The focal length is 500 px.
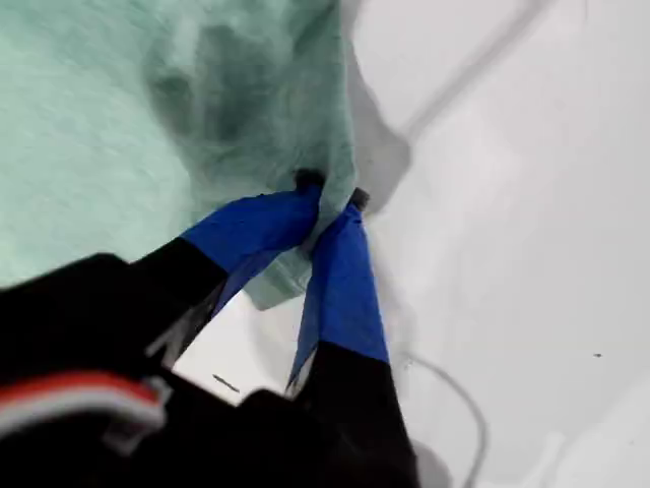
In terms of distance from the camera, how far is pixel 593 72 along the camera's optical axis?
0.457ft

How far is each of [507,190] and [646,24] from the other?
0.184ft

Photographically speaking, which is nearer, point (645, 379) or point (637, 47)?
point (637, 47)

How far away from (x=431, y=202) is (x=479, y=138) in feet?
0.087

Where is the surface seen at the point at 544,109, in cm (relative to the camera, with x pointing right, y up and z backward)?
(6.5, 4.0, -14.7)

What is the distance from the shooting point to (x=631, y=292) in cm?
16.5

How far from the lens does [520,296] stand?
177 millimetres

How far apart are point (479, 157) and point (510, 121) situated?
0.54 inches

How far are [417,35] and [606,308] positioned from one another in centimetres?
11.0

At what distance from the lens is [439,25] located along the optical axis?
0.475ft

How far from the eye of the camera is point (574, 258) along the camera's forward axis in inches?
6.50

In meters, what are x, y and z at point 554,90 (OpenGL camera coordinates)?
(0.067, 0.044, -0.144)

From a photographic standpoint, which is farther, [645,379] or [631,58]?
[645,379]

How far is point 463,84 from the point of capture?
0.150 meters

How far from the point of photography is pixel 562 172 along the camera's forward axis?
0.154 m

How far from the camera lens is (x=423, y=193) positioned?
16.9cm

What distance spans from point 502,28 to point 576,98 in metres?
0.029

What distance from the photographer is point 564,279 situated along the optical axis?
0.169 m

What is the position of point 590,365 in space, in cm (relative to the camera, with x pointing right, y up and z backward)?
(9.7, -4.4, -18.2)

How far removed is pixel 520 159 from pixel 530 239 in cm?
2.8
